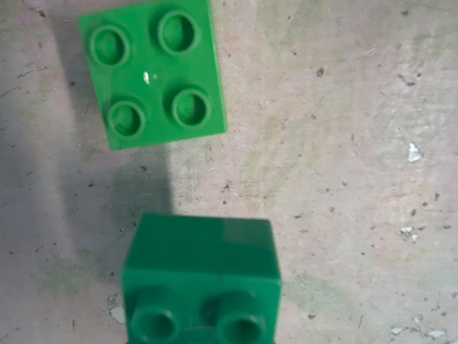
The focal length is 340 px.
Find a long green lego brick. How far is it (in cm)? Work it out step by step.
Pixel: (201, 272)
Opposite edges: (127, 324), (275, 324)
Span in pixels = 275 - 127 = 148 px
Real span: about 3.1 cm
Distance = focal length * real span / span in pixels = 340 * 3.1 / 148 = 7.1 cm
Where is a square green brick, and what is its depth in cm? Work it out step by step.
Pixel: (151, 44)
Opposite edges: (93, 85), (217, 60)
Span in pixels = sqrt((217 - 93)^2 + (85 - 60)^2) = 126 px
Real span: about 3.0 cm
Distance = focal length * real span / span in pixels = 340 * 3.0 / 126 = 8.1 cm
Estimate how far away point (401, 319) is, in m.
0.14
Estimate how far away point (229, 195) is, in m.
0.13
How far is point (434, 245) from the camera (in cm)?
12.9
